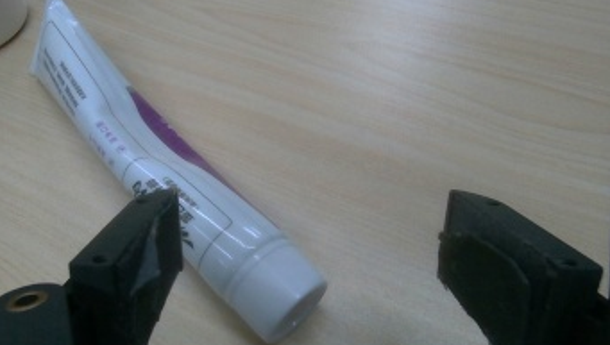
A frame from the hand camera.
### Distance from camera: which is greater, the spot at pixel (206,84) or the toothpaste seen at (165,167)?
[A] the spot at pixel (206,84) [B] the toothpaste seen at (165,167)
[A] the spot at pixel (206,84)

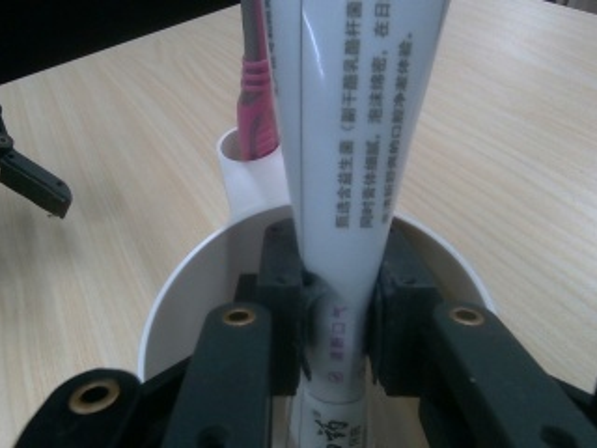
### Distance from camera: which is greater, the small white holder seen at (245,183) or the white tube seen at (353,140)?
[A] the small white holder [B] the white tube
[A] the small white holder

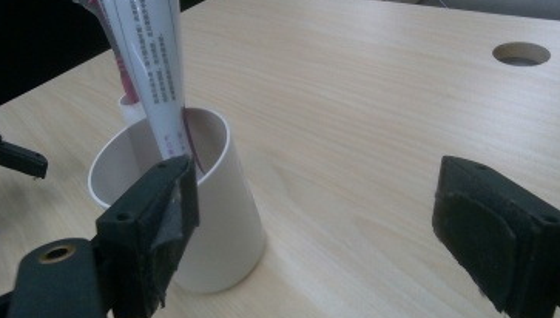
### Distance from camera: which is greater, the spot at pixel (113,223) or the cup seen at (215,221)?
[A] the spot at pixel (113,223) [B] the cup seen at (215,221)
[B] the cup seen at (215,221)

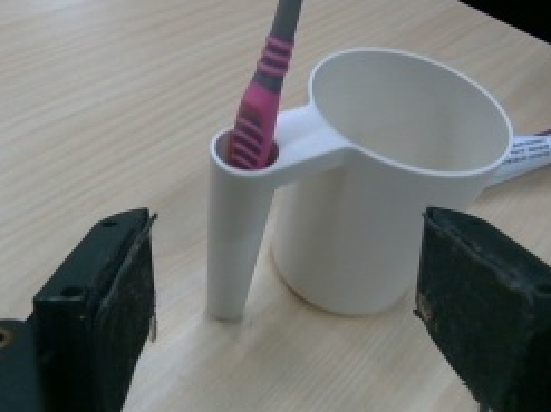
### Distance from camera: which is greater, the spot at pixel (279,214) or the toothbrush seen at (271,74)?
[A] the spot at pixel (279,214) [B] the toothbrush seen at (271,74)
[A] the spot at pixel (279,214)

